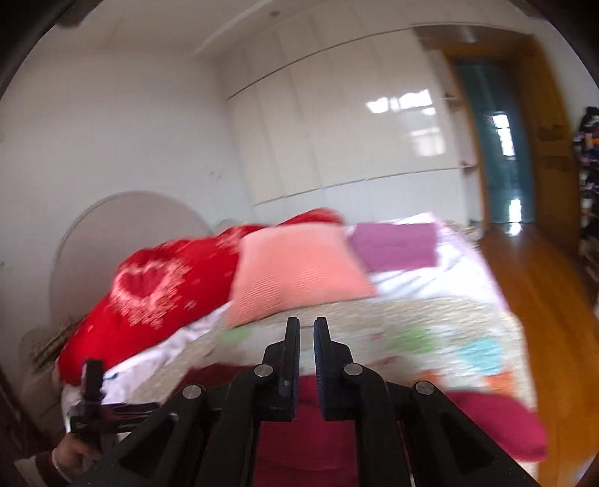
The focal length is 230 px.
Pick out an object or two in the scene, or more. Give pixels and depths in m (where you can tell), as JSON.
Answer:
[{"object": "purple folded cloth", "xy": [393, 244], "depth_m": 0.785}, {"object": "sweater", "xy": [487, 423]}]

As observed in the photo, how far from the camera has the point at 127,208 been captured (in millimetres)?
1252

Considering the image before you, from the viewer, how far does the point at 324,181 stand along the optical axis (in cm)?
200.0

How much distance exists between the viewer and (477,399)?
19.9cm

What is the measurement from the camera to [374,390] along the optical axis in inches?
2.55

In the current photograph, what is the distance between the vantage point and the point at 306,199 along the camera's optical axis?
7.071ft

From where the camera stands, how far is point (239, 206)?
233.2 centimetres

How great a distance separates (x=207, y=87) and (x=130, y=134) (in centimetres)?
114.9

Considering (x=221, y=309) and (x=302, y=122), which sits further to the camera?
(x=302, y=122)

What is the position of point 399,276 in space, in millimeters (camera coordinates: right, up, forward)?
(289, -31, 636)

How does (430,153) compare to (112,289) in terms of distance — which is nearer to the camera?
(112,289)

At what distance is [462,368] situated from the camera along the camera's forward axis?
0.278 meters

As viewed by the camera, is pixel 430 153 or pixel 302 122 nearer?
pixel 430 153

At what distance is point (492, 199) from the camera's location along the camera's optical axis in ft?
6.451

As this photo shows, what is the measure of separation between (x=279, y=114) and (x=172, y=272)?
1.940 m

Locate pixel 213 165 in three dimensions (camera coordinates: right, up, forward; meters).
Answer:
(-0.853, 0.981, 1.993)

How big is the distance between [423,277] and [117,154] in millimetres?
1948

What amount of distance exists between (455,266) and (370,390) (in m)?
0.672
